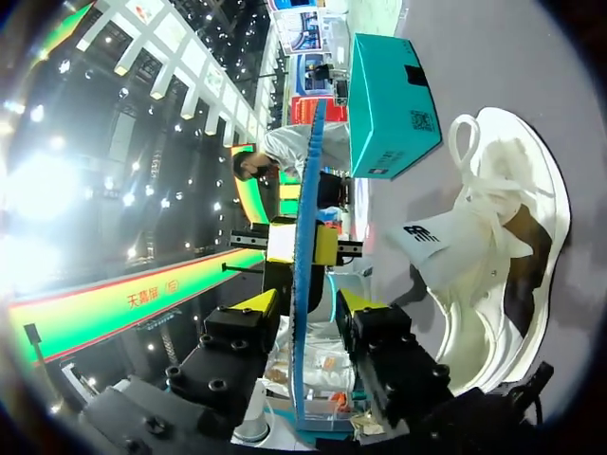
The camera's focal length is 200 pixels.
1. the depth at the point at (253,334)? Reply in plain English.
About 0.06 m from the camera.
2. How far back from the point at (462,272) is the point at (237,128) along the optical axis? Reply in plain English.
6.86 m, approximately.
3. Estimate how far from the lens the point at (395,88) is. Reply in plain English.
The depth is 0.30 m.
